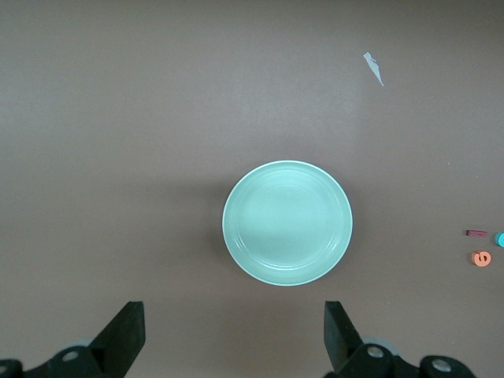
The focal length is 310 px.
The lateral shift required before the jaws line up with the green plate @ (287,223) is 0.063 m right.
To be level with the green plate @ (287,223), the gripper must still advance 0.320 m.
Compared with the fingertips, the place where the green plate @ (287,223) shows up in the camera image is higher.
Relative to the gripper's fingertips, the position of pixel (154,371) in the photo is lower.
